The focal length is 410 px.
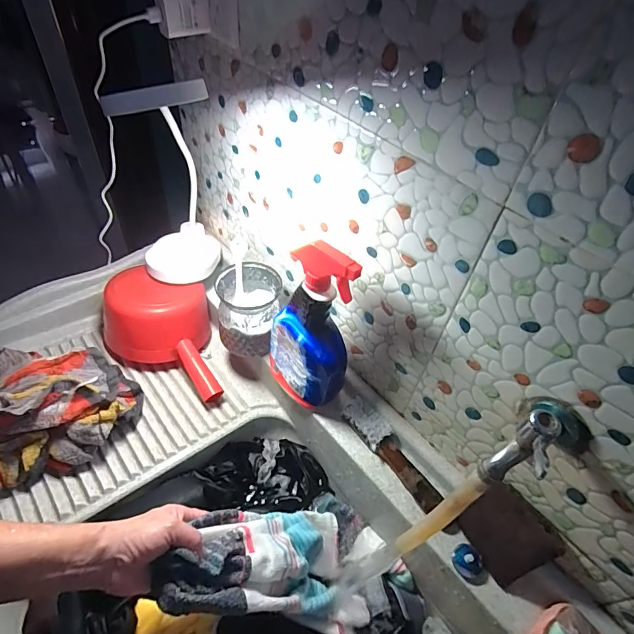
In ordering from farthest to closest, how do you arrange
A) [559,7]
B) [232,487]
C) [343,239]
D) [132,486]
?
[232,487] → [132,486] → [343,239] → [559,7]

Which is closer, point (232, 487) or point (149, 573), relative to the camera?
point (149, 573)

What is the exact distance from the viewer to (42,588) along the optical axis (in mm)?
369

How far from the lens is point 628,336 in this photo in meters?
0.306

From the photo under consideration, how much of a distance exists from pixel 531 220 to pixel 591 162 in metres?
0.058

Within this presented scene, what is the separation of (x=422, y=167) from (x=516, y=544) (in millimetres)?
436

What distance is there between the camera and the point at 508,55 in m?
0.280

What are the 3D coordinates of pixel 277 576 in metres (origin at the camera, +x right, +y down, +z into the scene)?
(-0.046, 0.302, 0.473)

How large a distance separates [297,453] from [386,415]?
18.2 centimetres

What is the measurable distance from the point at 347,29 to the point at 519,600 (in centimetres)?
63.8

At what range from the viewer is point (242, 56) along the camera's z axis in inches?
20.34

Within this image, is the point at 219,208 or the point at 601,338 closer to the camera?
the point at 601,338

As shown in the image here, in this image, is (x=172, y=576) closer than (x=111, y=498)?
Yes

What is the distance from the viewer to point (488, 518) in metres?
0.492

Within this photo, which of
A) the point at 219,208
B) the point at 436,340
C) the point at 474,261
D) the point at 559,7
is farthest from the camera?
the point at 219,208

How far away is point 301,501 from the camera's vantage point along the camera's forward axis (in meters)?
0.649

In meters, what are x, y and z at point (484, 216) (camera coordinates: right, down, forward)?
(0.146, -0.088, 0.354)

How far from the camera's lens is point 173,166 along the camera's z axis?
72.7 cm

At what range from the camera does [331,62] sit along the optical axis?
0.411 m

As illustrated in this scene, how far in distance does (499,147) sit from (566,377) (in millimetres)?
208

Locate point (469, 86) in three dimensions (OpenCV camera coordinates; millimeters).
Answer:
(116, -176, 310)

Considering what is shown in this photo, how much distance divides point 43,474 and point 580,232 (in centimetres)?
68.3

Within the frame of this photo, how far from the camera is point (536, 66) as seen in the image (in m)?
0.271
